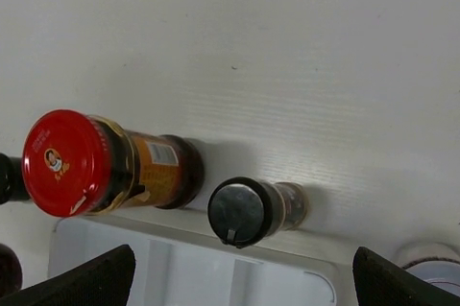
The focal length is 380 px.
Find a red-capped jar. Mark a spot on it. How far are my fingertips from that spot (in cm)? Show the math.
Where the fingertips would meet: pixel (242, 254), depth ≈ 14.9 cm
Red-capped jar: pixel (85, 165), depth ≈ 21.8 cm
Ahead = object depth - fingertip depth = 21.8 - 14.9 = 6.9 cm
Right of the fingertips ≈ -9.4 cm
Down from the fingertips ≈ -4.3 cm
Straight-line distance = √(ahead² + right² + down²) = √(6.9² + (-9.4)² + (-4.3)²) = 12.4 cm
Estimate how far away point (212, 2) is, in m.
0.33
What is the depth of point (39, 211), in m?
0.41
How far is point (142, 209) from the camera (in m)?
0.36
